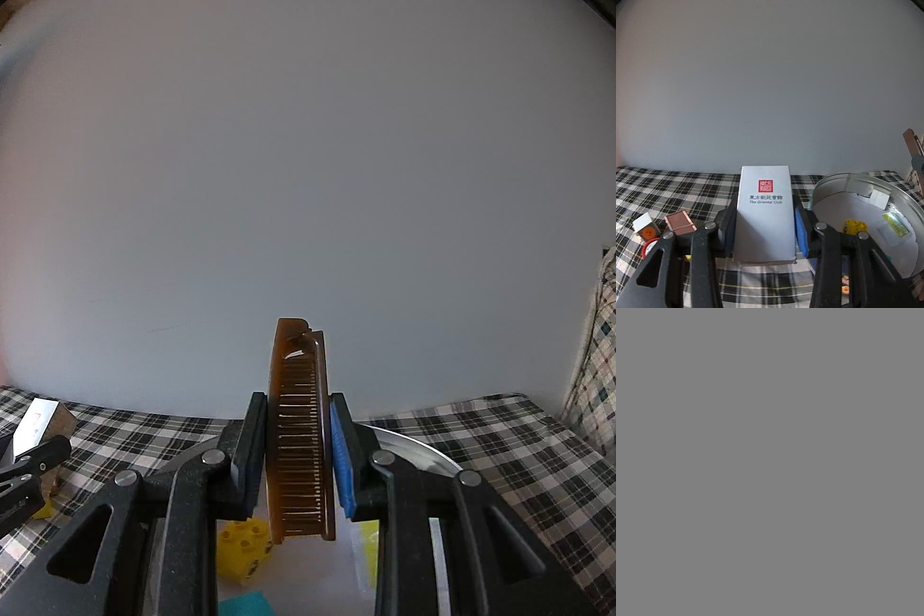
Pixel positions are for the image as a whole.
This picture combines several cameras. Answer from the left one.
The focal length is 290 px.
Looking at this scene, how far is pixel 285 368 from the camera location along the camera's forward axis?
0.400 feet

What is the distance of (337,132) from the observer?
0.343 m

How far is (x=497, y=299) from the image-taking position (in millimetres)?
387

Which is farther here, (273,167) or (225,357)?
(225,357)

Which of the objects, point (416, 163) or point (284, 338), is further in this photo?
point (416, 163)

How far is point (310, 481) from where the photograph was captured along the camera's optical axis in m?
0.087

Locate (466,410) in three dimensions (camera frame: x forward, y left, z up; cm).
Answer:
(39.7, -25.6, -16.0)

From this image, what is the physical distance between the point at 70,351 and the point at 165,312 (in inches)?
9.22

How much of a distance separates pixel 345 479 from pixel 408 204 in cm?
36.9

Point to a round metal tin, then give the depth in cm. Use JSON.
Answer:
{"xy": [411, 445], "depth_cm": 24.3}

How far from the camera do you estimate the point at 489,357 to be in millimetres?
404

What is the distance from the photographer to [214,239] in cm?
37.0

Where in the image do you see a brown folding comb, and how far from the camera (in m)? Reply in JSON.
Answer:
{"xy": [299, 427], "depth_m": 0.102}

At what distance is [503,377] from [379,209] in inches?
13.72

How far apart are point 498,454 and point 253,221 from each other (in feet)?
1.444

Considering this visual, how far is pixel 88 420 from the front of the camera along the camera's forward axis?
13.78 inches

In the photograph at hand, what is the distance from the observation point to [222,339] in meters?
0.391

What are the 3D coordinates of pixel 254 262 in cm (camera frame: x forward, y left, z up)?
(37.5, 6.9, 6.1)

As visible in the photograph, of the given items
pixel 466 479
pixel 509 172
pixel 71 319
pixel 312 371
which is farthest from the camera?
pixel 71 319
